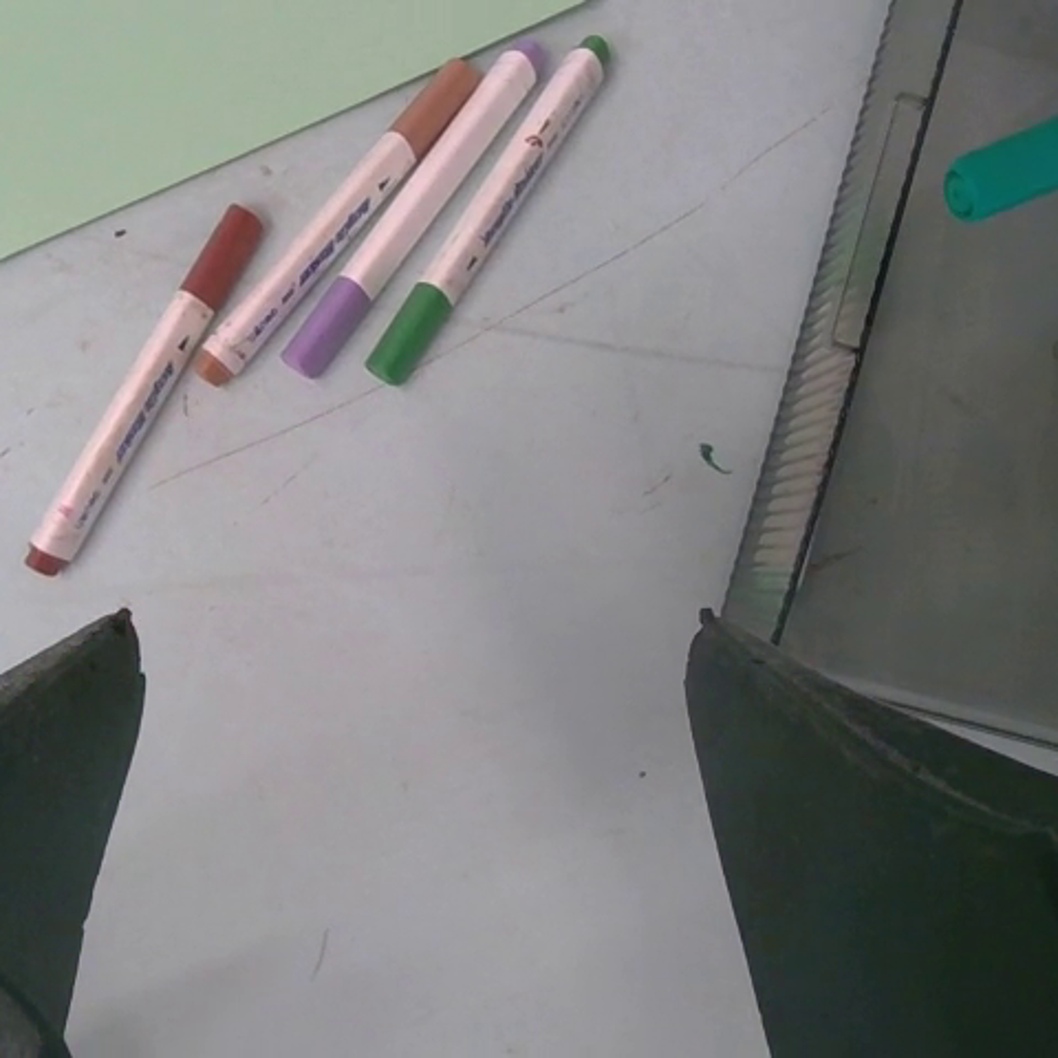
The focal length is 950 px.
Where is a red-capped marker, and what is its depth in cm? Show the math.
Position in the image: (210, 281)
Edges: (38, 570), (252, 213)
Size in pixels = sqrt((252 - 38)**2 + (570 - 213)**2) = 416 px
Physical size ~ 12.2 cm
Distance = focal length * physical size / size in pixels = 950 * 12.2 / 416 = 27.9 cm
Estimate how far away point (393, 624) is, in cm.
28.6
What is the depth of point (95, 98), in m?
0.289
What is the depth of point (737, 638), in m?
0.131
